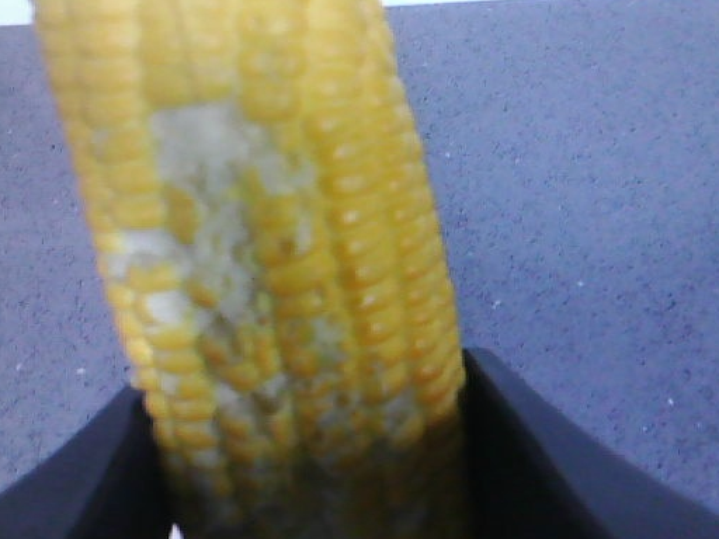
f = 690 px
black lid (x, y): Black lid not found.
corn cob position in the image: x=256, y=243
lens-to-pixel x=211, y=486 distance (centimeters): 10.1
